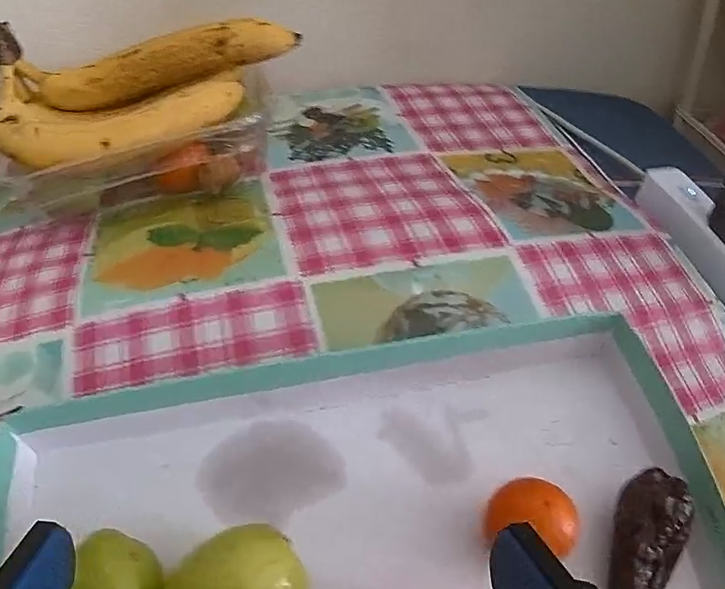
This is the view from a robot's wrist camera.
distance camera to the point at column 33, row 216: 13 in.
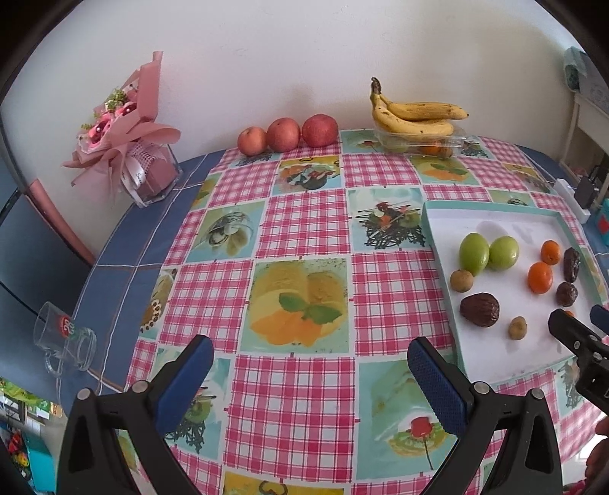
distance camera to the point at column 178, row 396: 3 in.
